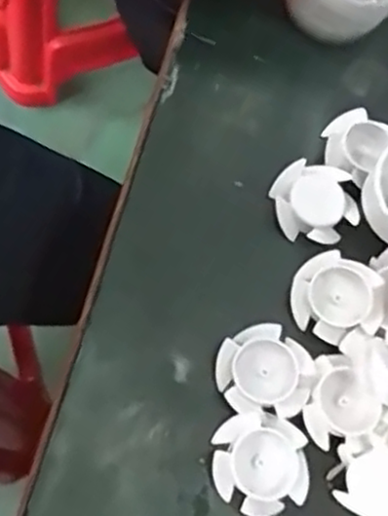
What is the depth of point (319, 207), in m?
0.338
